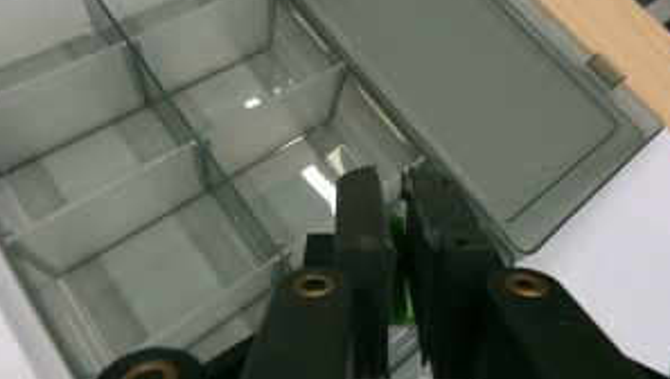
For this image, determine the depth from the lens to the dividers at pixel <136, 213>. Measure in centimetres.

17.9 cm

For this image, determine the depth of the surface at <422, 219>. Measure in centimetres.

8.5 cm

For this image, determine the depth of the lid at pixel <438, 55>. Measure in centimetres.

24.5 cm

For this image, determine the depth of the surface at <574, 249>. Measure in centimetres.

21.8 cm

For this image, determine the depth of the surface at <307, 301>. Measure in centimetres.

6.9 cm

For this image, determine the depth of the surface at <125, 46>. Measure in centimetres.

17.7 cm

